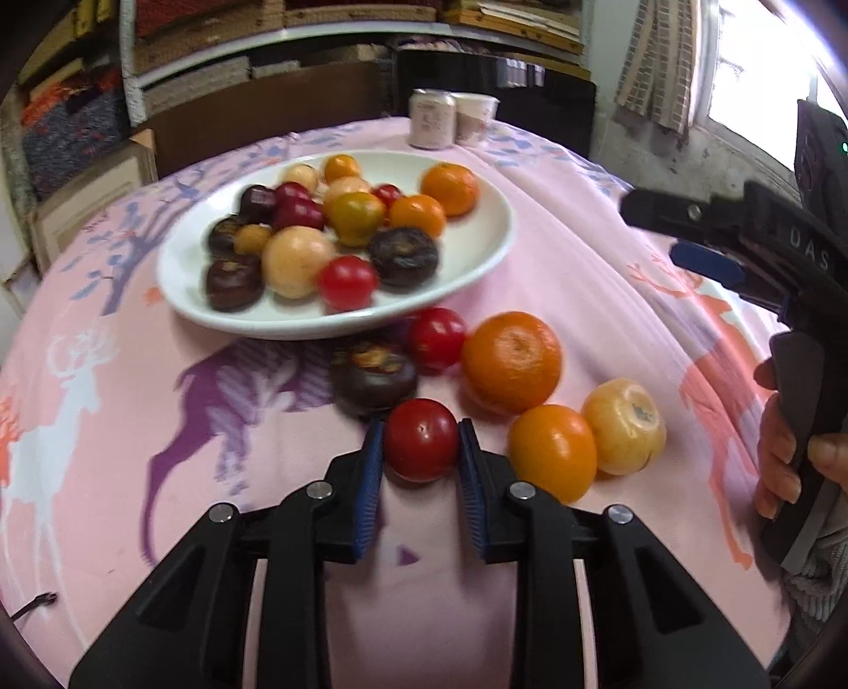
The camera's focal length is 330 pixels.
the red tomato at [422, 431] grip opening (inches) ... 1
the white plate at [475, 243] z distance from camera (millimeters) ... 213
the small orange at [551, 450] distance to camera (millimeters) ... 102
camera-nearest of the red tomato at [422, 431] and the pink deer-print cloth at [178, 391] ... red tomato
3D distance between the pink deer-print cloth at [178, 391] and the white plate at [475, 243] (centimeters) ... 21
